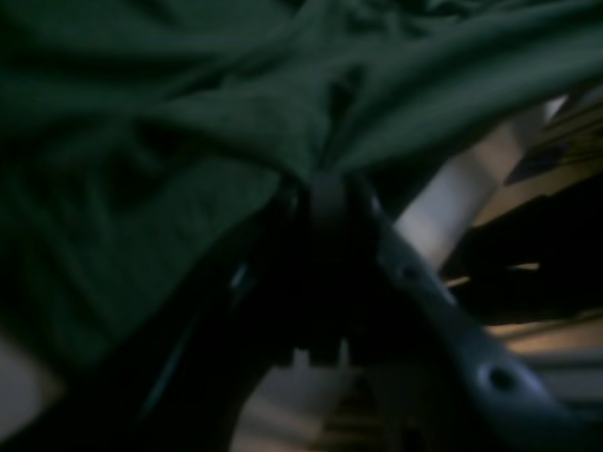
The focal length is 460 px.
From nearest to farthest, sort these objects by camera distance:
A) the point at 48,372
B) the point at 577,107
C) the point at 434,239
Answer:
the point at 48,372
the point at 434,239
the point at 577,107

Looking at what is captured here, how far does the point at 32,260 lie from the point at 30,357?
0.034m

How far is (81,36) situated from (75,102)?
32 mm

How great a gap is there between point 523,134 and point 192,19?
0.293 m

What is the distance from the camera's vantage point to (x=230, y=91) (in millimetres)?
221

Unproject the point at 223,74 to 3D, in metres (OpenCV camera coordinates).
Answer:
(-0.038, -0.073, 0.224)

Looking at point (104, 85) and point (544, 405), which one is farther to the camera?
point (104, 85)

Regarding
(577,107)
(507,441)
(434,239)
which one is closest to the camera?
(507,441)

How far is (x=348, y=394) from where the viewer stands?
231mm

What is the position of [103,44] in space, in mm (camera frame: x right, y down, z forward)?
(-88, -81, 208)

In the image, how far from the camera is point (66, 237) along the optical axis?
17.9 cm

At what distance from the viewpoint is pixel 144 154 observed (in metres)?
0.202

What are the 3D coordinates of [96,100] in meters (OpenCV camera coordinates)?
(-0.087, -0.053, 0.199)

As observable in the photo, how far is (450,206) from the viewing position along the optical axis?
12.26 inches

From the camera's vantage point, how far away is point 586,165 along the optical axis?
0.947 m

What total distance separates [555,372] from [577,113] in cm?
76.8

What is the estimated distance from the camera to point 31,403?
0.162 m

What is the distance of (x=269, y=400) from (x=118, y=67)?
16.4 centimetres

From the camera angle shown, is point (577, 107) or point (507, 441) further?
point (577, 107)

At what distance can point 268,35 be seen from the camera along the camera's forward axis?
0.248 meters

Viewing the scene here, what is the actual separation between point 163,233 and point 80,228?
3.2 cm

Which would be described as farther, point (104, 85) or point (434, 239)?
point (434, 239)

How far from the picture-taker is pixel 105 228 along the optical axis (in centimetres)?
18.7
